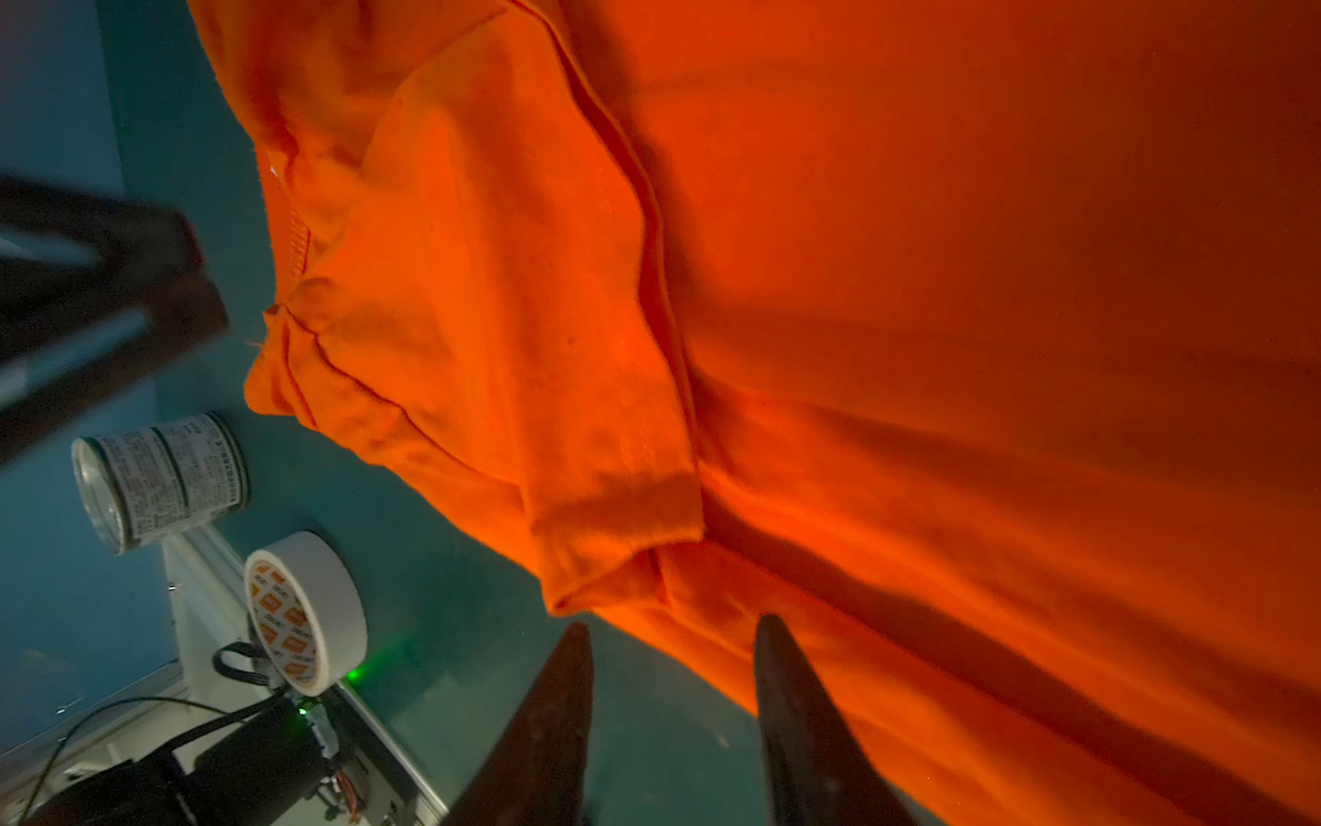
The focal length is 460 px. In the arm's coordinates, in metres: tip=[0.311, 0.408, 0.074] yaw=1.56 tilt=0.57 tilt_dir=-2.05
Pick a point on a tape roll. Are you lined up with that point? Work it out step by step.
Tape roll: at (314, 615)
Where the gripper would land: (744, 531)
Offset right in the picture ≈ -0.250 m
Offset up in the picture ≈ -0.107 m
Picture right, in the arm's axes = (cos(yaw), sin(yaw)) = (cos(1.56), sin(1.56)) = (0.011, 1.000)
Picture up, in the arm's axes = (-sin(yaw), cos(yaw)) = (-1.000, 0.011)
Move = offset right · picture right + offset up · picture up = -0.250 · (0.011, 1.000) + (-0.107) · (-1.000, 0.011) = (0.104, -0.251) m
Goal = tip + move = (0.311, 0.408) + (0.104, -0.251) = (0.415, 0.157) m
Distance to move = √(0.104² + (-0.251)²) = 0.272 m
Lined up (within 0.02 m)? 0.272 ≥ 0.02, so no
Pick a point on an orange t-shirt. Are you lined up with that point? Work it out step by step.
Orange t-shirt: at (823, 314)
Where the gripper would land: (744, 531)
Offset right in the picture ≈ 0.019 m
Offset up in the picture ≈ 0.062 m
Picture right, in the arm's axes = (cos(yaw), sin(yaw)) = (cos(1.56), sin(1.56)) = (0.011, 1.000)
Picture up, in the arm's axes = (-sin(yaw), cos(yaw)) = (-1.000, 0.011)
Move = offset right · picture right + offset up · picture up = 0.019 · (0.011, 1.000) + 0.062 · (-1.000, 0.011) = (-0.062, 0.020) m
Goal = tip + move = (0.311, 0.408) + (-0.062, 0.020) = (0.249, 0.428) m
Distance to move = √((-0.062)² + 0.020²) = 0.065 m
Lined up (within 0.02 m)? 0.065 ≥ 0.02, so no
